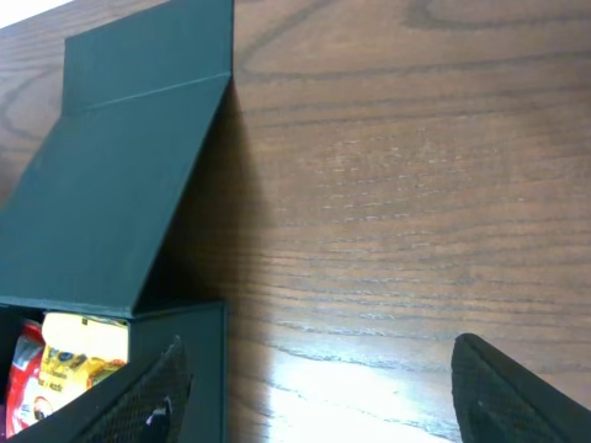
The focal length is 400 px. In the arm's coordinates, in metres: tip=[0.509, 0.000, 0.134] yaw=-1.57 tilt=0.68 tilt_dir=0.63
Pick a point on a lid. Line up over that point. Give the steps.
Lid: at (62, 256)
Where the gripper would land: (424, 307)
Offset right in the image ≈ -0.216 m
Offset up in the image ≈ 0.027 m
Image right, in the arm's axes = (cos(yaw), sin(yaw)) = (cos(-1.57), sin(-1.57)) = (0.001, -1.000)
Image up, in the arm's axes = (-sin(yaw), cos(yaw)) = (1.000, 0.001)
Move = offset right · image right + offset up · image up = -0.216 · (0.001, -1.000) + 0.027 · (1.000, 0.001) = (0.027, 0.216) m
New position = tip + move = (0.509, 0.000) + (0.027, 0.216) = (0.536, 0.216) m
Distance to move = √(0.027² + 0.216²) = 0.218 m
Lined up before the move (within 0.02 m)? 0.218 ≥ 0.02, so no
